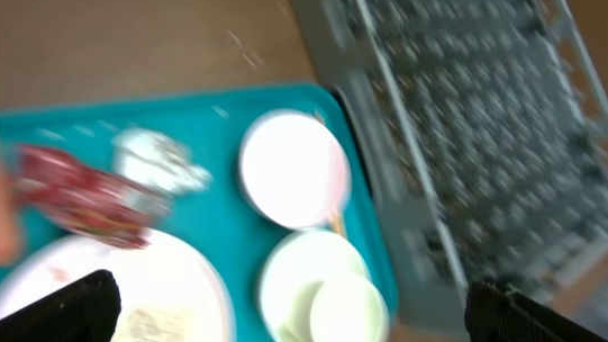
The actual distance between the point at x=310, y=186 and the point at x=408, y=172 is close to 111 mm.
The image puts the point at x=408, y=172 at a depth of 405 mm.
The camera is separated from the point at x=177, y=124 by 371 mm.
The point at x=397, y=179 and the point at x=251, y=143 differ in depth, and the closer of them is the point at x=251, y=143.
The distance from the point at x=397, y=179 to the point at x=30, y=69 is 381 mm.
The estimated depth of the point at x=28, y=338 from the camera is 64 mm.
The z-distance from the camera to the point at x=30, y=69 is 319 mm.
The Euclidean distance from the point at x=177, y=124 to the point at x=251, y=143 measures 84 mm.
